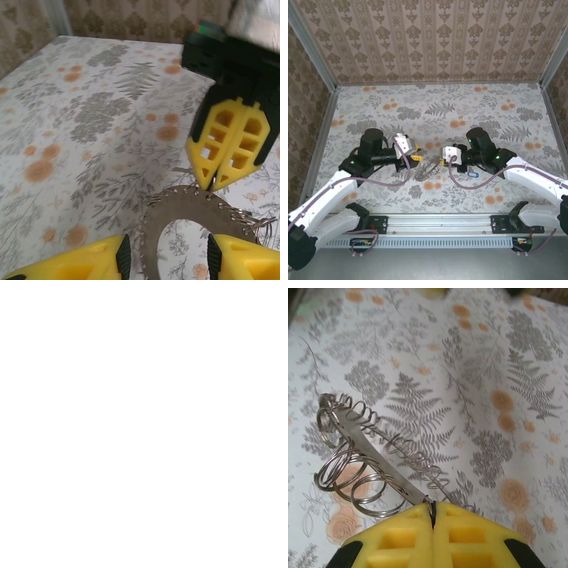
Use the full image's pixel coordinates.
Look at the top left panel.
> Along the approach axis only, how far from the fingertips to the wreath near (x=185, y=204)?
8.5cm
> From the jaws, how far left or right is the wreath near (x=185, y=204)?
1.4cm to the right
